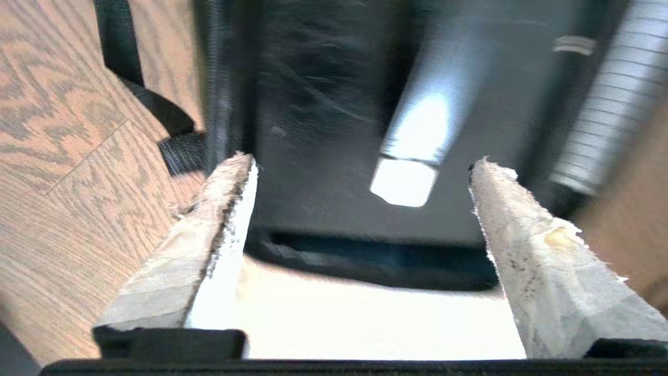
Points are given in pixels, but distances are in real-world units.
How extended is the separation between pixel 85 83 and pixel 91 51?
0.029 metres

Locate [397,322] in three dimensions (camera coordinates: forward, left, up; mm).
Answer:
(463, -85, -181)

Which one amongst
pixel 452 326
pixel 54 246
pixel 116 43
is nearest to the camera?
pixel 116 43

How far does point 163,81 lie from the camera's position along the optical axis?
29.9cm

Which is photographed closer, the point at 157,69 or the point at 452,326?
the point at 157,69

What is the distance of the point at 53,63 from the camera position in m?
0.285

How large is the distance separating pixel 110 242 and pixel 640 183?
0.612 metres

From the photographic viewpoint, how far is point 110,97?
0.301 metres

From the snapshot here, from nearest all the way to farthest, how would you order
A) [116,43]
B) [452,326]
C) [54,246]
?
1. [116,43]
2. [54,246]
3. [452,326]

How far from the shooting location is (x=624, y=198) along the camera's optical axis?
40.2 centimetres

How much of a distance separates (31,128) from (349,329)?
1.370ft

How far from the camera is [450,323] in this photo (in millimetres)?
472

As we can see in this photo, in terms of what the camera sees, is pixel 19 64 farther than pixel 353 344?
No

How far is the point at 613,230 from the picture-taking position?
1.391ft

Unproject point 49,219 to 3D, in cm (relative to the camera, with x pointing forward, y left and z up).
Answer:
(35.0, 30.0, -3.0)

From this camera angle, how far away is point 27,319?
1.349ft

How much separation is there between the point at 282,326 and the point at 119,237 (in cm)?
22.6

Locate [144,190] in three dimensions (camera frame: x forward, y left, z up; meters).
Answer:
(0.344, 0.196, 0.000)

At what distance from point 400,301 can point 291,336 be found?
0.507 feet

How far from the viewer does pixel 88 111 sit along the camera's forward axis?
0.305m

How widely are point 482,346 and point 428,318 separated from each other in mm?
114

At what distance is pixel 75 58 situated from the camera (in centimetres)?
28.5
